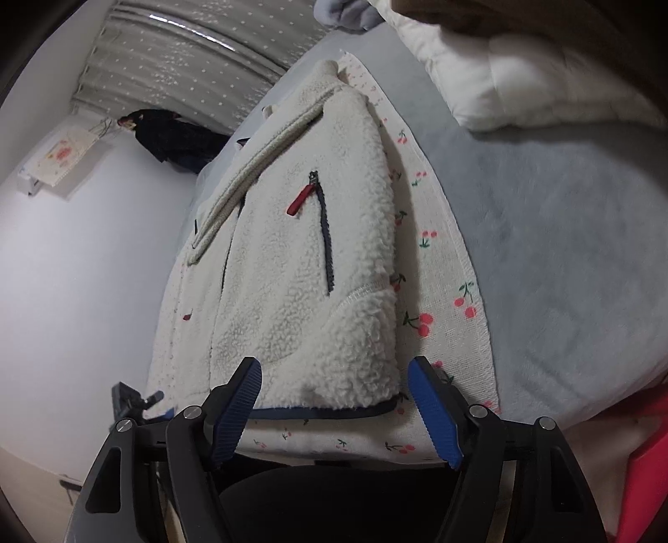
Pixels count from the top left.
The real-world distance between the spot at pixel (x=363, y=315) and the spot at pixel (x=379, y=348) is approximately 1.8 centimetres.
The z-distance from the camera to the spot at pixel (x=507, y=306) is 10.1 centimetres.
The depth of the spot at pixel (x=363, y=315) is 12.5 centimetres.
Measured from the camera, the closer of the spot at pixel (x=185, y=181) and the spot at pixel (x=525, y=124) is the spot at pixel (x=525, y=124).
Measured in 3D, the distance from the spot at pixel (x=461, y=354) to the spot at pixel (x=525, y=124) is 14.3 centimetres.
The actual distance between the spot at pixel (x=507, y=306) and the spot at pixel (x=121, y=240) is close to 219.0 centimetres.
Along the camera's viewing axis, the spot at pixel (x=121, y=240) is 142.8 centimetres out.
